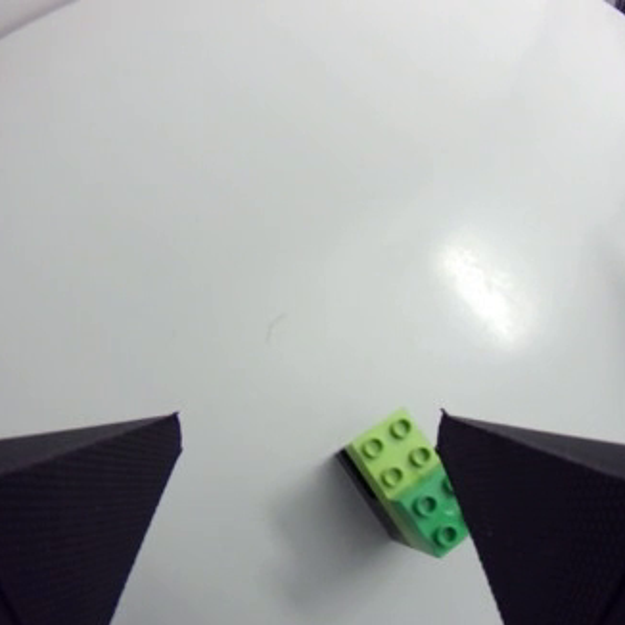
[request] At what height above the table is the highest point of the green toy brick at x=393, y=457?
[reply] roughly 60mm
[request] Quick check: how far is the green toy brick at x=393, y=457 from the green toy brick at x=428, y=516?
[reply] roughly 32mm
